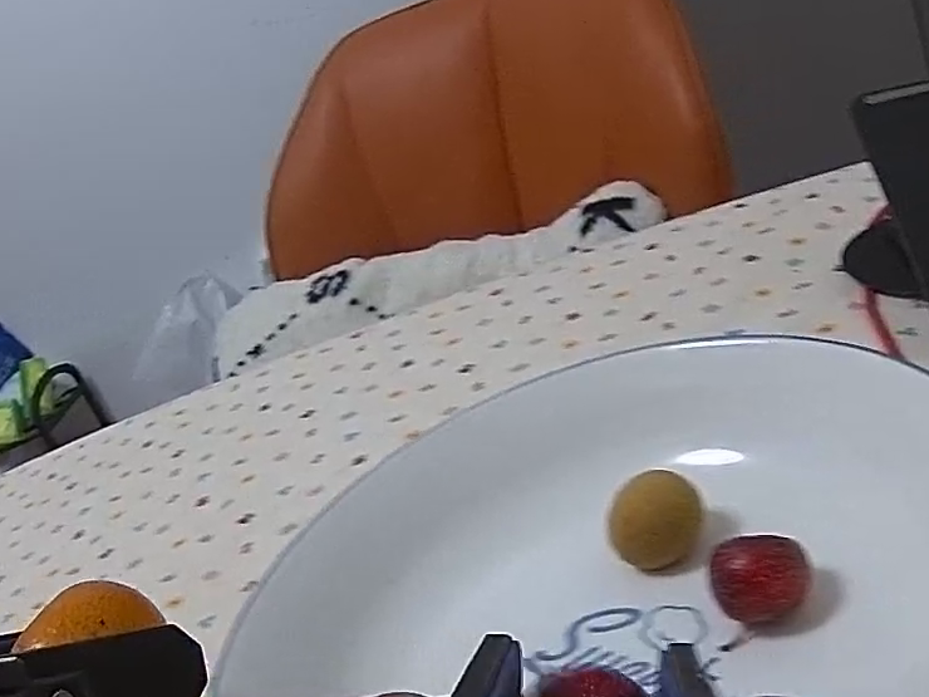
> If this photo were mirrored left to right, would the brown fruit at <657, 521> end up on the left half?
Yes
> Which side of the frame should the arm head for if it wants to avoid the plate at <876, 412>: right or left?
Left
